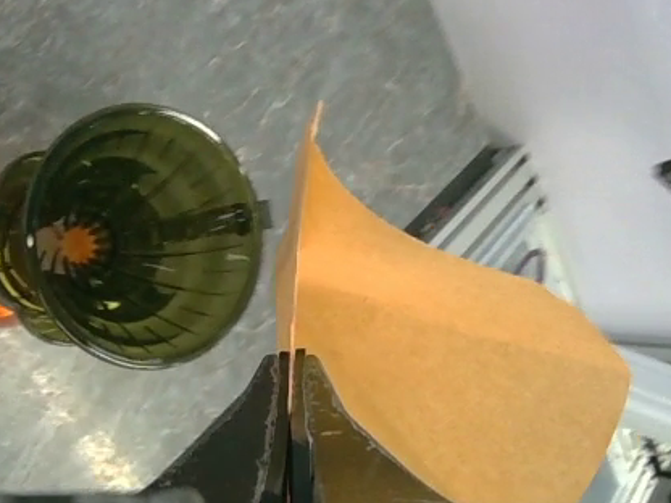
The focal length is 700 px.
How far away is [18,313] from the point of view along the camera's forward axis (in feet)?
1.007

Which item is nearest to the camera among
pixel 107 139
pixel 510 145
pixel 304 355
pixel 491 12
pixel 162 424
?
pixel 304 355

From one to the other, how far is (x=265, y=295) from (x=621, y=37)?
1.413ft

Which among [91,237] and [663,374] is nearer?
[91,237]

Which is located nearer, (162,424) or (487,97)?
(162,424)

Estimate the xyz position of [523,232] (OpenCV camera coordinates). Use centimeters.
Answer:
(22.0, -2.1, 83.6)

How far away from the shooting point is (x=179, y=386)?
20.24 inches

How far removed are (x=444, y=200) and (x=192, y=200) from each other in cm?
46.2

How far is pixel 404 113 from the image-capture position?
69.7 cm

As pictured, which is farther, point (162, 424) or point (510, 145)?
point (510, 145)

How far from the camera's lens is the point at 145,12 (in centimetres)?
50.5

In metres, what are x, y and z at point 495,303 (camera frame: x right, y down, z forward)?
(0.040, 0.013, 0.176)

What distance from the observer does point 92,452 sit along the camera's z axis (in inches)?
18.31

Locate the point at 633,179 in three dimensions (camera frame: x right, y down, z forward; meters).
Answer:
(0.322, -0.077, 0.776)

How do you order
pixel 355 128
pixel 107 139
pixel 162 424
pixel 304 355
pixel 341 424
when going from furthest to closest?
1. pixel 355 128
2. pixel 162 424
3. pixel 107 139
4. pixel 304 355
5. pixel 341 424

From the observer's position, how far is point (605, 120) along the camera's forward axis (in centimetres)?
75.5

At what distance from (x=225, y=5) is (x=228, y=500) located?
534mm

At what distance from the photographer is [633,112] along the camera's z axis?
2.402ft

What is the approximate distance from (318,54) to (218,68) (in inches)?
4.34

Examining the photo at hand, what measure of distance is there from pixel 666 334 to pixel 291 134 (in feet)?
1.837

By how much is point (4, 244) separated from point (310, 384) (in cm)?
23.1

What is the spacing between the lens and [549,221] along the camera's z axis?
34.44 inches

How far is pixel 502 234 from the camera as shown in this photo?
80.7 cm
